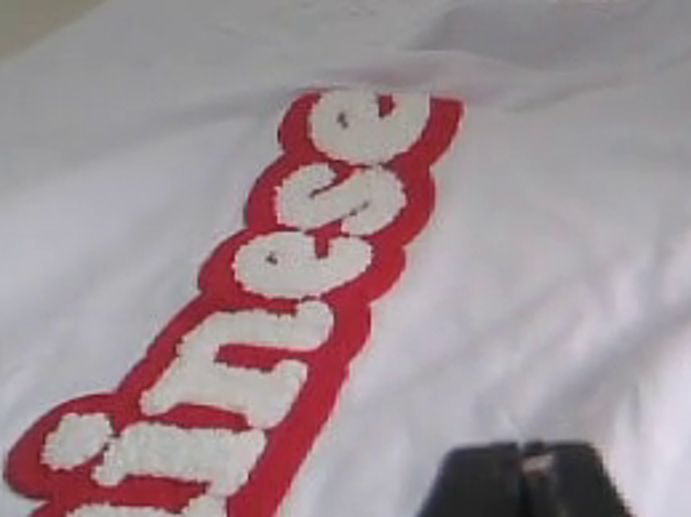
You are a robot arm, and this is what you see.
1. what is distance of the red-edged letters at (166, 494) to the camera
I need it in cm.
33.6 centimetres.
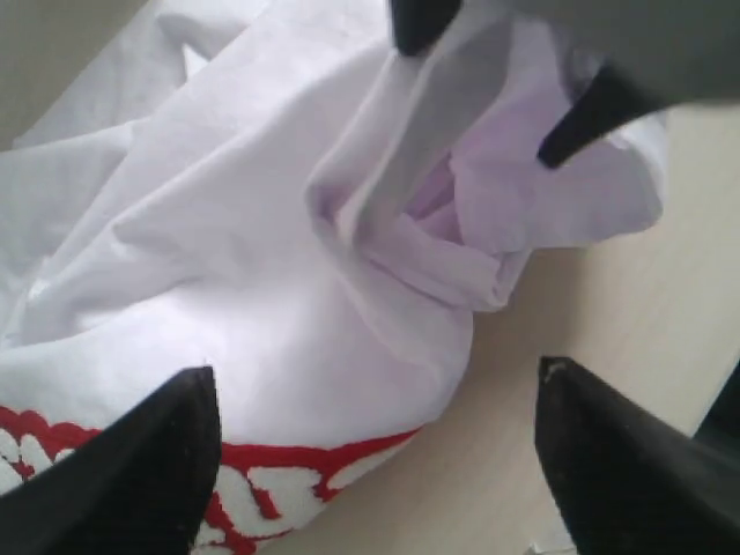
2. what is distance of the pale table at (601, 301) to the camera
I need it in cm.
24.8 centimetres.
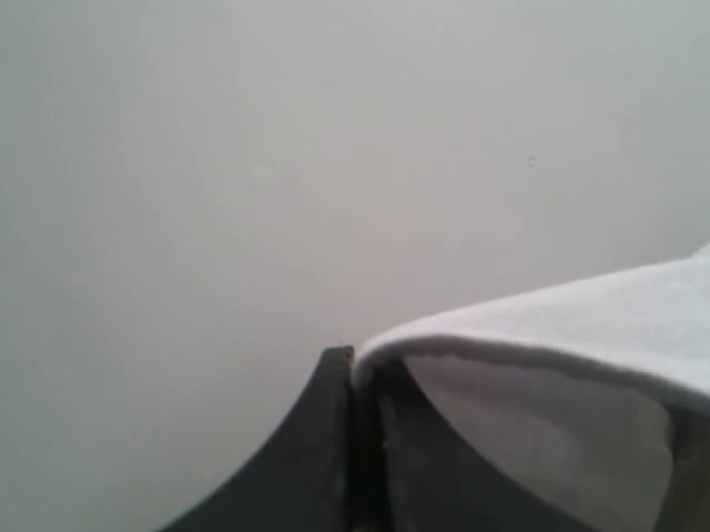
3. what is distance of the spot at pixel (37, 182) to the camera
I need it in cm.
59.4 centimetres.
